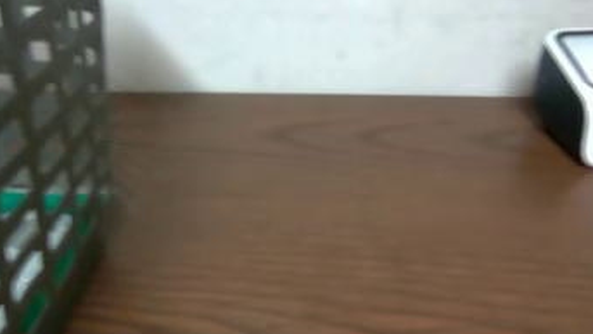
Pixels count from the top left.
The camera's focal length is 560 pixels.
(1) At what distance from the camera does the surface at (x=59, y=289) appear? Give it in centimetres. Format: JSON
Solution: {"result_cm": 30.5}
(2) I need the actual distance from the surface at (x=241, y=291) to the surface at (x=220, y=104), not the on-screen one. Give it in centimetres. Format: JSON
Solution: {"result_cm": 29.1}
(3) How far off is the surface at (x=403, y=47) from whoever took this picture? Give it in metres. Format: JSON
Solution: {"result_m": 0.600}
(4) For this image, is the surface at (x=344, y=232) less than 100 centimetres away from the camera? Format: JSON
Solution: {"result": true}
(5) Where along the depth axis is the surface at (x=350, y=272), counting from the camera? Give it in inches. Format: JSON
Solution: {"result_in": 14.5}
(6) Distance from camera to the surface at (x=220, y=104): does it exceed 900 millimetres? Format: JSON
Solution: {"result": false}
